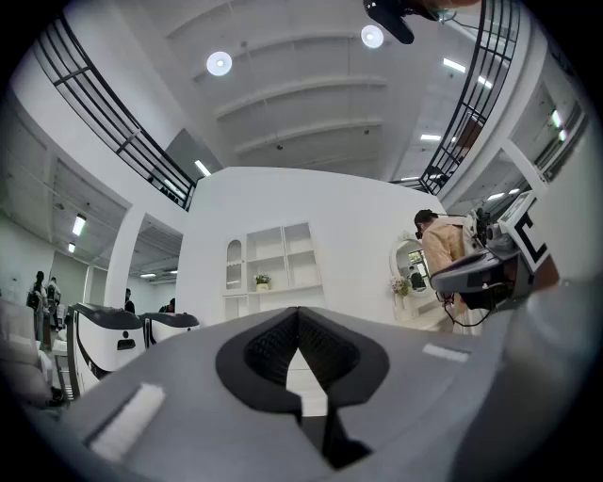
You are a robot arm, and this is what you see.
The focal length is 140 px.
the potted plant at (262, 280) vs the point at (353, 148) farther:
The point at (353, 148).
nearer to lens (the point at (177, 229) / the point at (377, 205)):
The point at (377, 205).
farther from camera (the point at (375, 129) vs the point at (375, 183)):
The point at (375, 129).
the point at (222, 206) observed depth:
2.10 m.
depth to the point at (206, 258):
1.77 m.
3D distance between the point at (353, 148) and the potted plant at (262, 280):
5.58 m.
